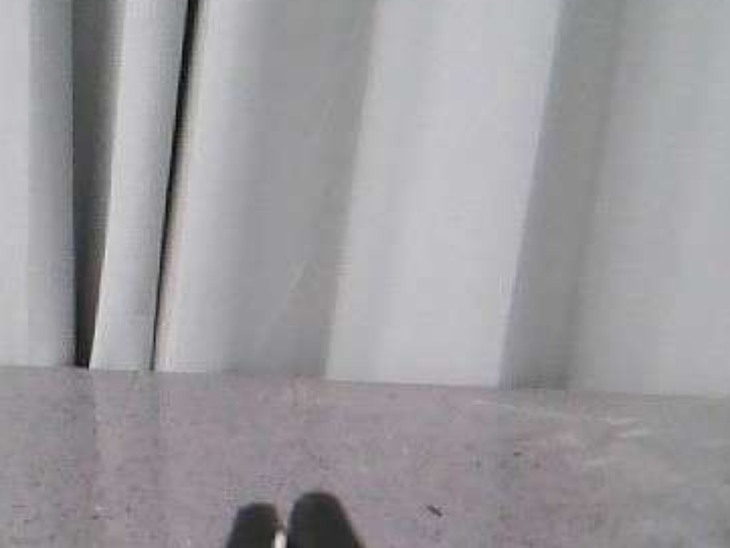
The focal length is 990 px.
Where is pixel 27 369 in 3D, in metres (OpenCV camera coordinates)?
(-0.222, 0.062, 0.638)

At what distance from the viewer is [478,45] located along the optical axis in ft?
2.125

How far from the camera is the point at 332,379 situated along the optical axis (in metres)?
0.723

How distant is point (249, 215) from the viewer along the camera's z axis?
65.4cm

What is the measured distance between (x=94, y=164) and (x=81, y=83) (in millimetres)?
52

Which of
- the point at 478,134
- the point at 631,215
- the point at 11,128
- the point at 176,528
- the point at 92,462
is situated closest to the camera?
the point at 176,528

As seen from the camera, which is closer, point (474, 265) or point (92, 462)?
point (92, 462)

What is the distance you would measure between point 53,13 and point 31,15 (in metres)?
0.015

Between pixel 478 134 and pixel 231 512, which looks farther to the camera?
pixel 478 134

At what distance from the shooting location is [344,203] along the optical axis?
693 millimetres

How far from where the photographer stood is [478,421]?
2.020ft

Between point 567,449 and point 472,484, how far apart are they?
0.084 m

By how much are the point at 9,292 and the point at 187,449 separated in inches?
7.53

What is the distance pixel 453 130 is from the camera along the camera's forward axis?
2.175 ft

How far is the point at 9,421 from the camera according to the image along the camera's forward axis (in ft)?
1.802

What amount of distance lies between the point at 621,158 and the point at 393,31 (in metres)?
0.181

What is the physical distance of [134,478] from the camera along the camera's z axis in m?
0.493

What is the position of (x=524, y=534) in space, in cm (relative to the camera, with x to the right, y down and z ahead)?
(7.5, 12.3, 47.4)

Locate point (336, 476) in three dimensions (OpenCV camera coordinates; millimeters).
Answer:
(-15, 106, 518)

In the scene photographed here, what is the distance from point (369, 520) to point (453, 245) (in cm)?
25.3

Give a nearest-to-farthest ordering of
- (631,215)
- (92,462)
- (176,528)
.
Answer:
1. (176,528)
2. (92,462)
3. (631,215)

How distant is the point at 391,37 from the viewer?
0.667 metres

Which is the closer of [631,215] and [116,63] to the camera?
[116,63]
